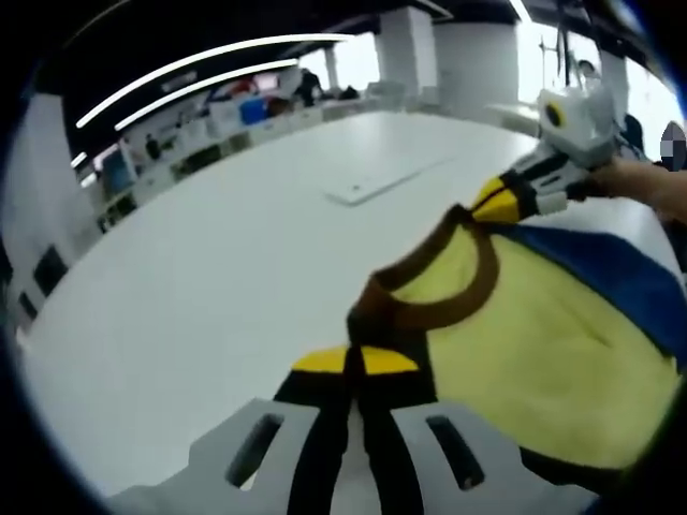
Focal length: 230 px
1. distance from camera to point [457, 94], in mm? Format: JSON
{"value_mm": 3692}
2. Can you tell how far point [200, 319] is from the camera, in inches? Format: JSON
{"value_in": 6.1}
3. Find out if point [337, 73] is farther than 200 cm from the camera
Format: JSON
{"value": true}
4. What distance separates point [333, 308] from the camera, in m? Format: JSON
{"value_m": 0.153}
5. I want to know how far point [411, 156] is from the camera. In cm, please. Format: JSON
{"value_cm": 37.7}
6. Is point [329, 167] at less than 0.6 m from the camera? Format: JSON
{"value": true}
